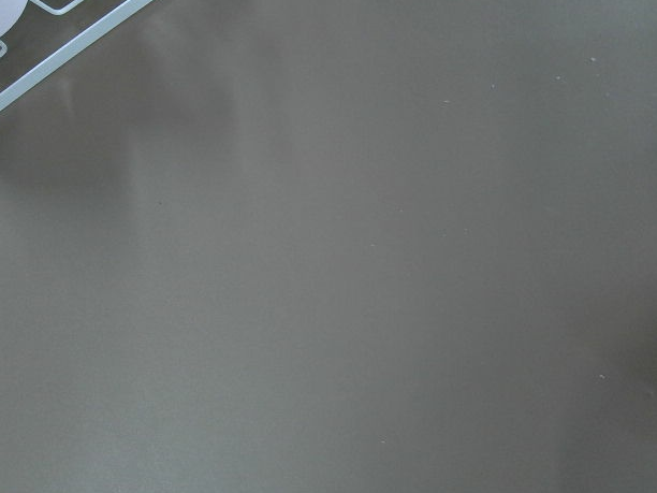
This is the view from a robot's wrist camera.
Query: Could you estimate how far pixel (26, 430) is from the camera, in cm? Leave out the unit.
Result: 36.9
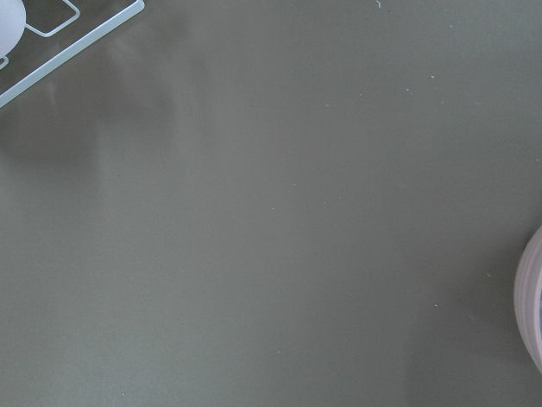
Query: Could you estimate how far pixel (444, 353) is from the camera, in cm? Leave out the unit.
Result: 37.0
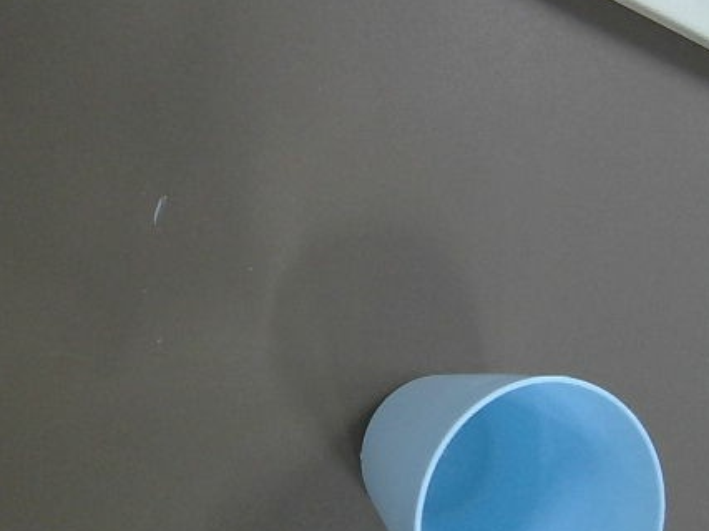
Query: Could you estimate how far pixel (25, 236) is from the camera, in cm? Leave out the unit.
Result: 24.6
